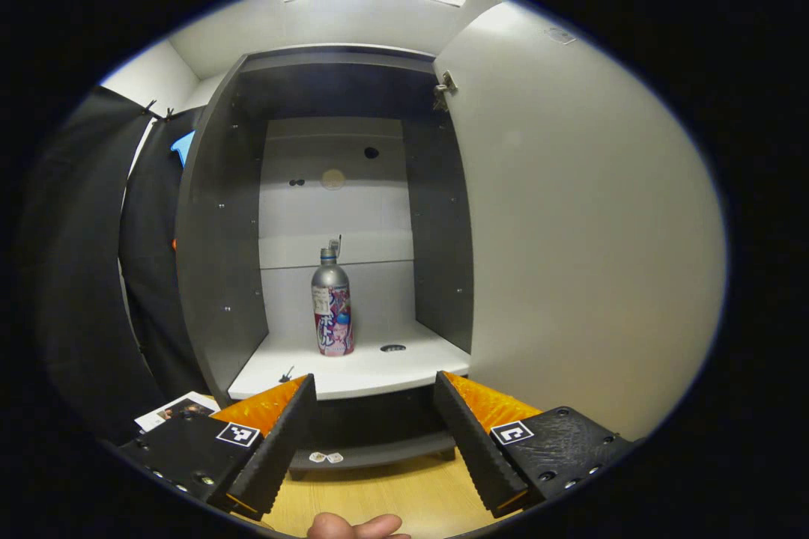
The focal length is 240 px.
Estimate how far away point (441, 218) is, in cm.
39.3
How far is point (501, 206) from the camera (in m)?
0.227
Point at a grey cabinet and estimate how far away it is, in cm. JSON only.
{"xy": [222, 246], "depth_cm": 29.1}
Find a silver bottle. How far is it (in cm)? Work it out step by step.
Position in the image: (332, 306)
Edge pixels: (313, 299), (350, 295)
Apparent size = sqrt((350 - 313)^2 + (299 - 295)^2) = 37 px
Physical size: about 6.0 cm
Depth = focal length * physical size / apparent size = 240 * 6.0 / 37 = 38.9 cm
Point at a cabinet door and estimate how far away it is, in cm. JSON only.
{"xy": [575, 239], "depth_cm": 14.0}
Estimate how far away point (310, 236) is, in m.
0.501
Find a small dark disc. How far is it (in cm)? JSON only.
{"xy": [392, 347], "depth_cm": 39.0}
